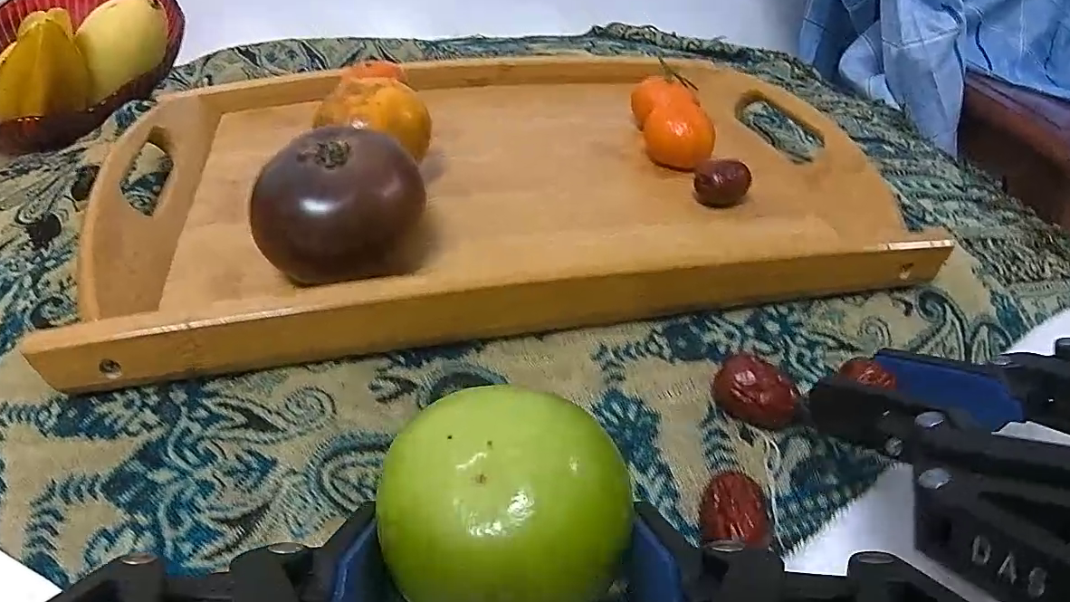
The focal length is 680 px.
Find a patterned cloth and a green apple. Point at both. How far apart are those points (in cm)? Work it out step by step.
Patterned cloth: pixel (152, 434), depth ~ 19.5 cm
Green apple: pixel (505, 511), depth ~ 12.0 cm
Gap across the image ~ 11.4 cm
Depth gap = 19.5 - 12.0 = 7.5 cm
Distance = sqrt(gap across the image**2 + depth gap**2) = sqrt(11.4**2 + 7.5**2) = 13.6 cm
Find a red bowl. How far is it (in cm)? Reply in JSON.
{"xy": [173, 26], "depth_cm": 46.2}
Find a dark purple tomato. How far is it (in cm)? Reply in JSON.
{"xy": [338, 205], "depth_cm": 21.7}
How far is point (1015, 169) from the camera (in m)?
0.552
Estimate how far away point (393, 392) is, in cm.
21.8
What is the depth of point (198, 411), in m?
0.205
